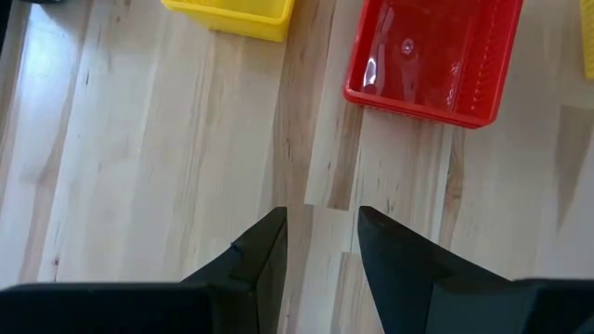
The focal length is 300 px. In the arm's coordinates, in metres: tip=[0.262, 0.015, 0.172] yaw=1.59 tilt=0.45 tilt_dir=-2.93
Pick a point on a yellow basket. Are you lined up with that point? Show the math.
Yellow basket: at (256, 19)
Spot straight below the gripper: (328, 206)
Gap right in the picture ≈ -0.058 m
Gap up in the picture ≈ 0.158 m
Picture right, in the arm's axes = (cos(yaw), sin(yaw)) = (cos(1.59), sin(1.59)) = (-0.019, 1.000)
Picture up, in the arm's axes = (-sin(yaw), cos(yaw)) = (-1.000, -0.019)
Move = gap right × picture right + gap up × picture up = -0.058 × (-0.019, 1.000) + 0.158 × (-1.000, -0.019) = (-0.157, -0.061) m
Goal = tip + move = (0.262, 0.015) + (-0.157, -0.061) = (0.105, -0.046) m
Distance to move = √((-0.157)² + (-0.061)²) = 0.168 m
Lined up (within 0.02 m)? 0.168 ≥ 0.02, so no
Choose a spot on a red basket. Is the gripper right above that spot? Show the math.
Red basket: at (432, 49)
Spot straight below the gripper: (328, 206)
Gap right in the picture ≈ 0.105 m
Gap up in the picture ≈ 0.154 m
Picture right, in the arm's axes = (cos(yaw), sin(yaw)) = (cos(1.59), sin(1.59)) = (-0.019, 1.000)
Picture up, in the arm's axes = (-sin(yaw), cos(yaw)) = (-1.000, -0.019)
Move = gap right × picture right + gap up × picture up = 0.105 × (-0.019, 1.000) + 0.154 × (-1.000, -0.019) = (-0.156, 0.102) m
Goal = tip + move = (0.262, 0.015) + (-0.156, 0.102) = (0.106, 0.117) m
Distance to move = √((-0.156)² + 0.102²) = 0.186 m
Lined up (within 0.02 m)? 0.186 ≥ 0.02, so no
